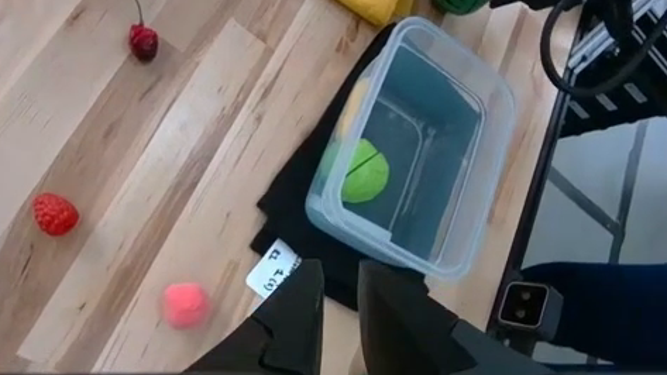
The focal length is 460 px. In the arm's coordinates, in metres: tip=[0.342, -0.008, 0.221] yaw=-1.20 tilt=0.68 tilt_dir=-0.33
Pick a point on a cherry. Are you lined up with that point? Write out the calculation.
Cherry: at (143, 40)
Spot straight below the gripper: (166, 278)
Gap right in the picture ≈ -0.026 m
Gap up in the picture ≈ 0.162 m
Picture right, in the arm's axes = (cos(yaw), sin(yaw)) = (cos(-1.20), sin(-1.20)) = (0.362, -0.932)
Picture up, in the arm's axes = (-sin(yaw), cos(yaw)) = (0.932, 0.362)
Move = gap right * picture right + gap up * picture up = -0.026 * (0.362, -0.932) + 0.162 * (0.932, 0.362) = (0.142, 0.083) m
Target = tip + move = (0.342, -0.008) + (0.142, 0.083) = (0.484, 0.075) m
Distance to move = sqrt(0.142^2 + 0.083^2) = 0.164 m
Lined up (within 0.02 m)? 0.164 >= 0.02, so no
